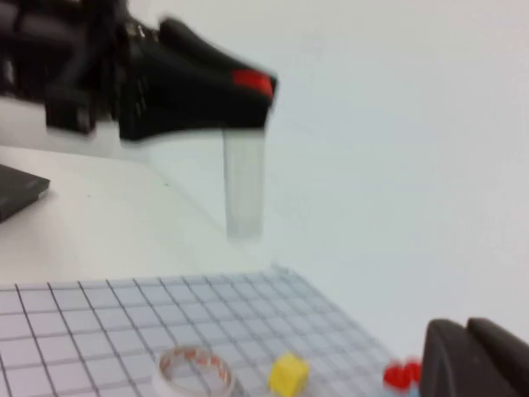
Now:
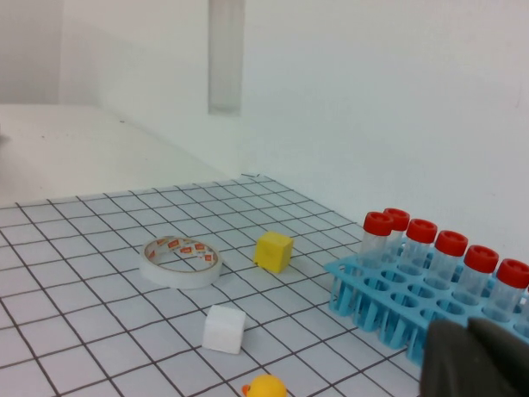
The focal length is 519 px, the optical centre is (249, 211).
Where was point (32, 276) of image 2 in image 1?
[48, 377]
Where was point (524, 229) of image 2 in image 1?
out of view
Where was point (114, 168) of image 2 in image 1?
[149, 242]
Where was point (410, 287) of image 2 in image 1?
out of view
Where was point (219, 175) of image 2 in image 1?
[249, 261]
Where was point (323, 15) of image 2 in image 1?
[374, 136]
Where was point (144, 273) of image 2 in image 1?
[156, 387]
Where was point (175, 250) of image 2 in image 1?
[190, 361]
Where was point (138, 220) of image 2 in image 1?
[161, 318]
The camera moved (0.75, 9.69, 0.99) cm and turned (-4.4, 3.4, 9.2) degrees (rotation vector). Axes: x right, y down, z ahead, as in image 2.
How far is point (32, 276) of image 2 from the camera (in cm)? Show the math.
Same point in image 1: (48, 377)
Lens distortion: small
Corrected for the turn = (48, 377) rotated by (4.4, -3.4, -9.2) degrees = (43, 370)
Parallax in y = 370 - 276 = 94 px
Pixels from centre = 370 - 211 = 159 px
Depth = (focal length * move down - pixels from centre * move ahead) / parallax = (519 * 9.69 - 159 * 0.99) / 94 = (5029.11 - 157.41) / 94 = 4871.7 / 94 = 51.8 cm
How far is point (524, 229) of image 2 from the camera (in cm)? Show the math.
Same point in image 1: out of view, so can't triangulate
Depth by eye: about 64.3 cm
